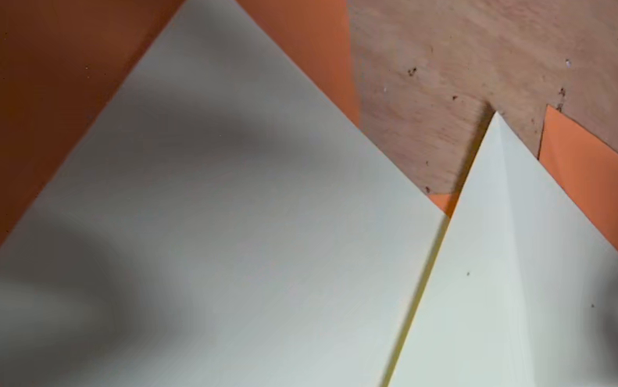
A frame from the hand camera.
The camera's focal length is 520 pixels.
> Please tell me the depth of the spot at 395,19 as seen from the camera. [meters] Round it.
0.16 meters
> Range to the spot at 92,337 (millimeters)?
119 millimeters
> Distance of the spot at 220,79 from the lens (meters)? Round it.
0.13 meters
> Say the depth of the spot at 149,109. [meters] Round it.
0.12 meters
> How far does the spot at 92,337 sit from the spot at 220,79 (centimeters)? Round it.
6 centimeters
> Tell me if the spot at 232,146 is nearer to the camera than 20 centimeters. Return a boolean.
True
